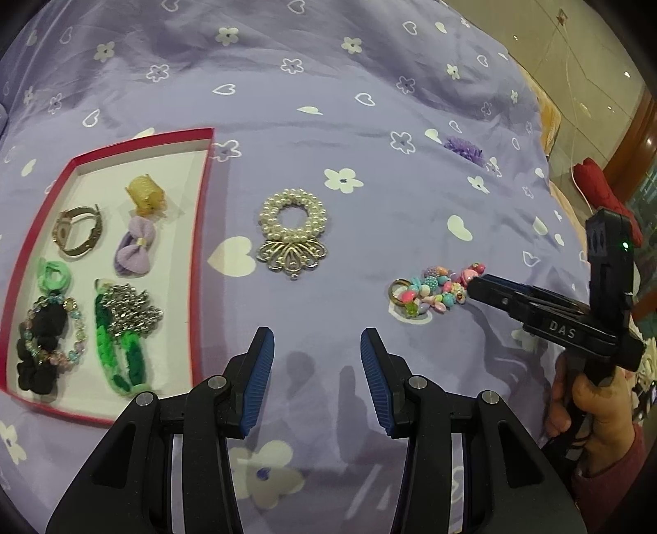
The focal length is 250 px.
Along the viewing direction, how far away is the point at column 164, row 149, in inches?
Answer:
9.4 inches
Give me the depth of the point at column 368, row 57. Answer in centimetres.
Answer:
37.7 centimetres
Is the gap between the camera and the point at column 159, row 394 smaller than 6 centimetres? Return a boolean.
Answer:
false
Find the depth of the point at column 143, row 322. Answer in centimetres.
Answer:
13.7 centimetres
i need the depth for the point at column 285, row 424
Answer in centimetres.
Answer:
12.3 centimetres
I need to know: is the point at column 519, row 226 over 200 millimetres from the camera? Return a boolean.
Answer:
true
